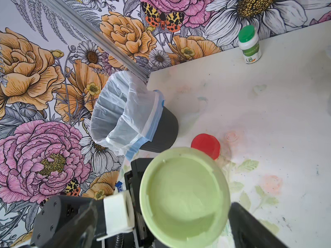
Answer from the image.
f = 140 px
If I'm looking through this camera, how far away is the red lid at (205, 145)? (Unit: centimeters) 35.2 centimeters
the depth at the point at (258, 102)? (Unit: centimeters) 42.9 centimeters
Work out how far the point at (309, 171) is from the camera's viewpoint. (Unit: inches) 12.4 inches
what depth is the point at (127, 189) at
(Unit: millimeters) 209 millimeters
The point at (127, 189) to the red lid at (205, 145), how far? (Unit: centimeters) 22.0 centimeters
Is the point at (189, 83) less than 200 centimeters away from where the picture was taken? yes
